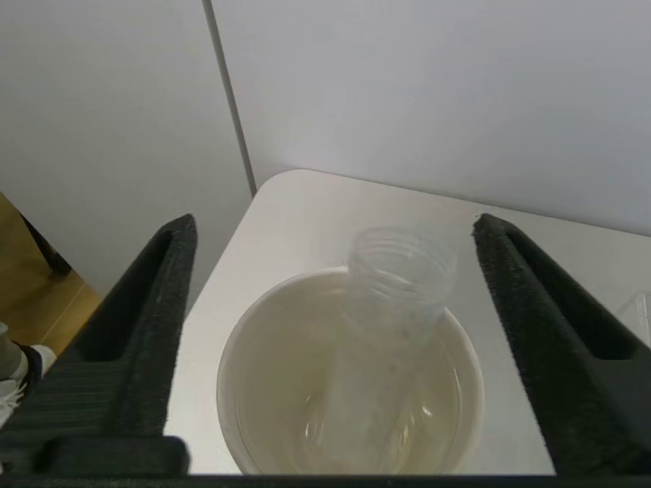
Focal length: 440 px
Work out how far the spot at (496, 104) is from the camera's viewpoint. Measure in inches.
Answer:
Approximately 9.8in.
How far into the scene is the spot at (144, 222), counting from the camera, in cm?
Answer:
Its depth is about 51.8cm.
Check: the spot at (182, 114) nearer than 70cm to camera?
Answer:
Yes
